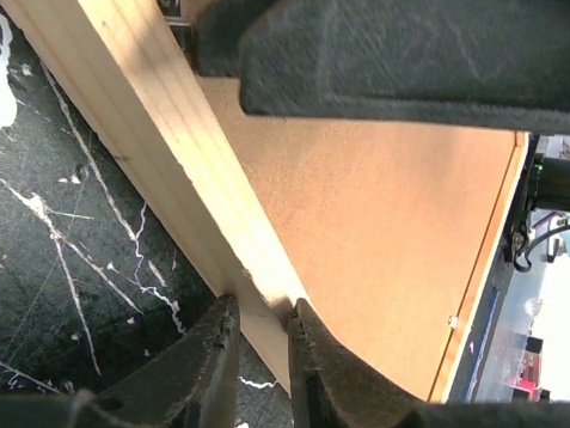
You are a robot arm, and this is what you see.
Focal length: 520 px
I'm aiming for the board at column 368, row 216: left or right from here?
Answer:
right
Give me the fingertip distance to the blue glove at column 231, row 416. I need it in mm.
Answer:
No blue glove in this image.
